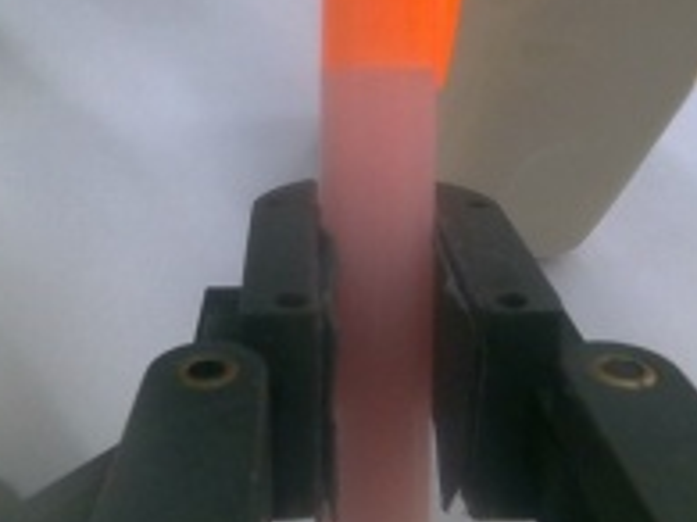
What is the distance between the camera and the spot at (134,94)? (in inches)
10.3 inches
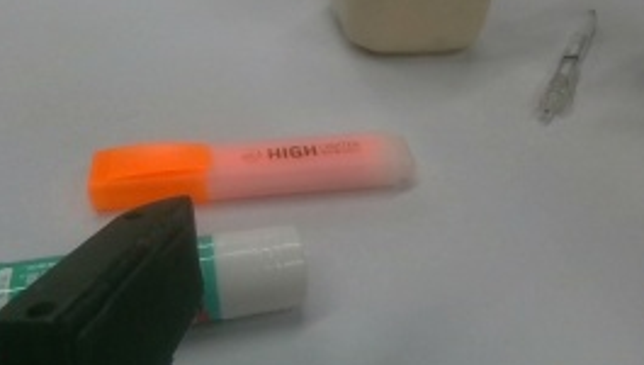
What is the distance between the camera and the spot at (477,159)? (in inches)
9.3 inches
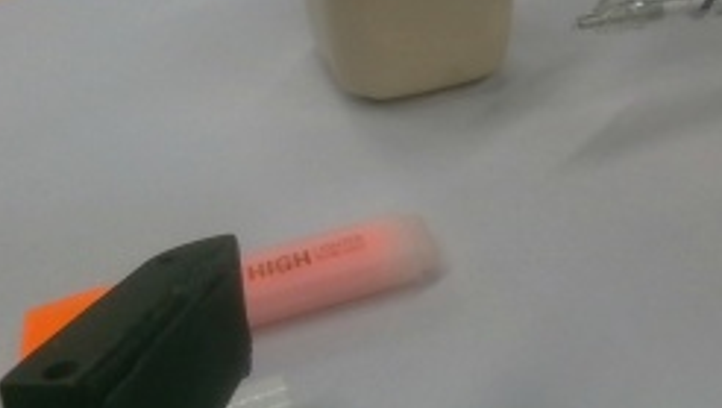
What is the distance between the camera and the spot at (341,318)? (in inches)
8.0 inches
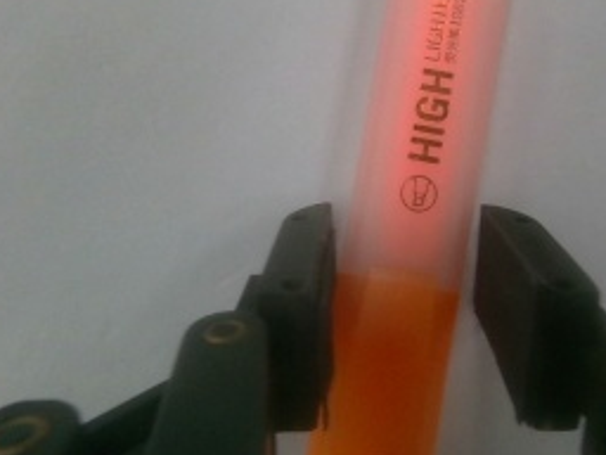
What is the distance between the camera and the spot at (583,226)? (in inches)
4.2 inches
